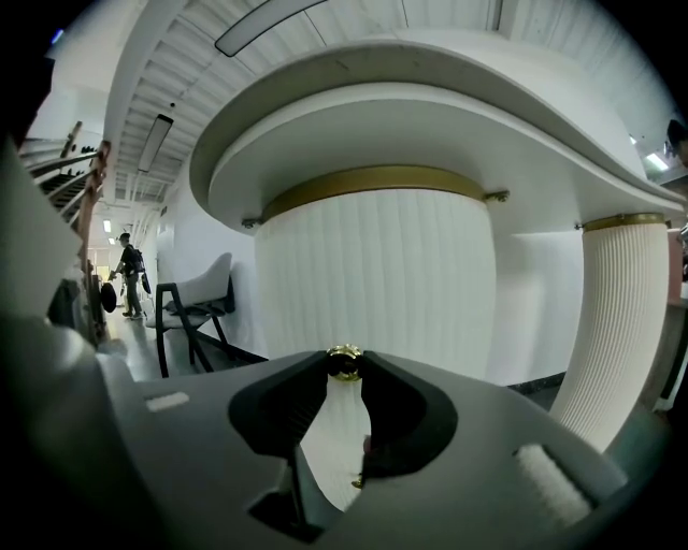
- Tell me the distance from the camera to the white ribbed cabinet seen at column 375, row 280. Report lengths in cm. Reply in plain English.
- I'd estimate 10.6 cm.
- Guess how far the chair seen at column 200, row 306 is from the lens. Report lengths in cm. Reply in plain English.
- I'd say 66.7 cm.
- Let me check the distance from the white ribbed cabinet seen at column 375, row 280 to the point at column 400, row 173. Report lengths in cm. Reply in plain English.
- That's roughly 7.9 cm.
- hey which is further back, the point at column 400, row 173 or the point at column 278, row 201
Reply in plain English.
- The point at column 278, row 201 is deeper.
- Tell me the distance from the camera to the point at column 386, row 208. Report lengths in cm. Reply in plain English.
- That's 10.4 cm.
- What's the as-the-crow-flies distance from the point at column 372, row 293 to the point at column 386, row 316, in cm? Reply in plain English.
- ~1.8 cm
- How much distance separates the camera from the point at column 372, row 293, in cm? Reply in plain English.
- I'd estimate 10.7 cm.
